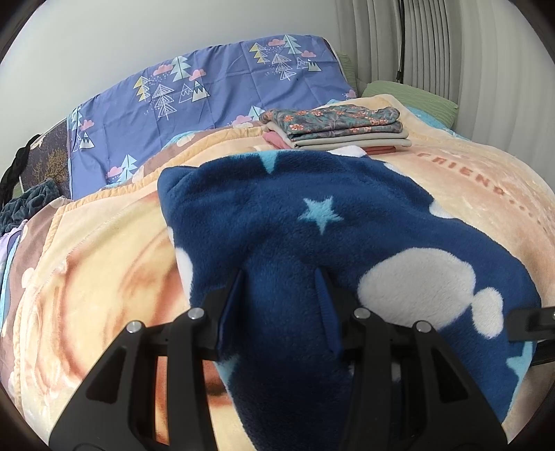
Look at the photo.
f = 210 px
The straight-line distance between the fleece located at (346, 222) and pixel (356, 318) is 0.060 meters.
The scene depth at the blanket located at (104, 260) is 0.218 meters.
In this photo, of the fleece located at (346, 222) and pixel (300, 356), the more distant one is the fleece located at (346, 222).
